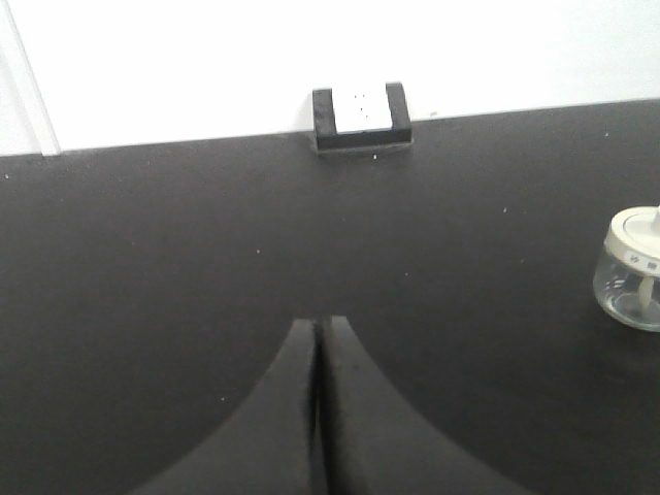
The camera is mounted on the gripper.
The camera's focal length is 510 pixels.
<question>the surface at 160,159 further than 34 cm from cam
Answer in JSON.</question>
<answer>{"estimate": true}</answer>
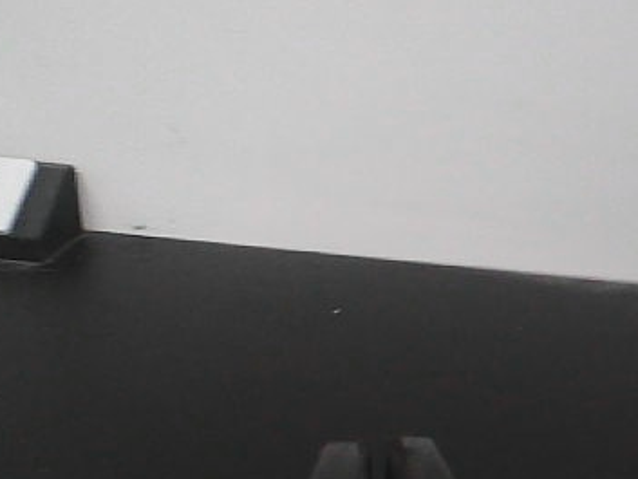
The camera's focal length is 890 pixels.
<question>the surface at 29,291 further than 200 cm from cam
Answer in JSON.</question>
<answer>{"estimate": false}</answer>
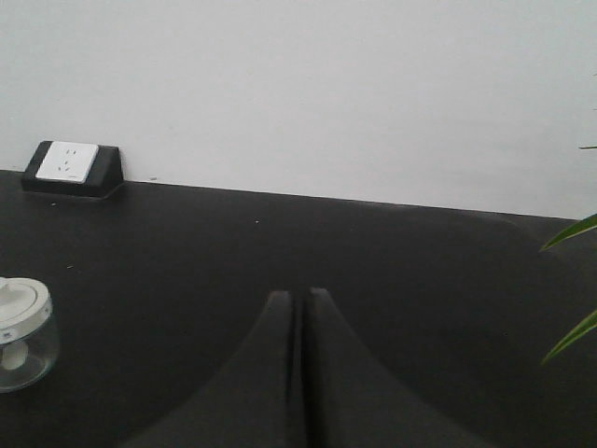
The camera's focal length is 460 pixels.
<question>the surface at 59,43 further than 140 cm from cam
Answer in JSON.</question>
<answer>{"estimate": false}</answer>
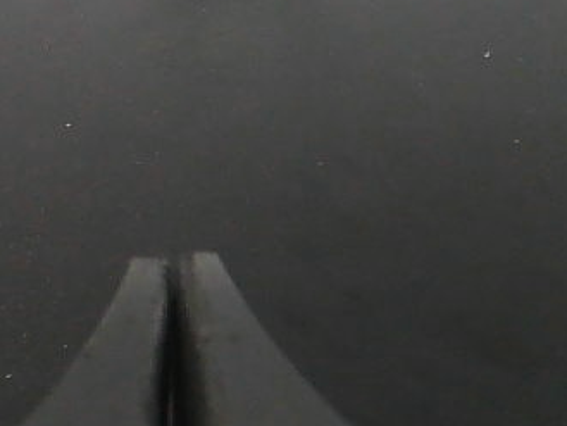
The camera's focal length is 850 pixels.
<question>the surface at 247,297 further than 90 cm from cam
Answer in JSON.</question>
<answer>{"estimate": false}</answer>
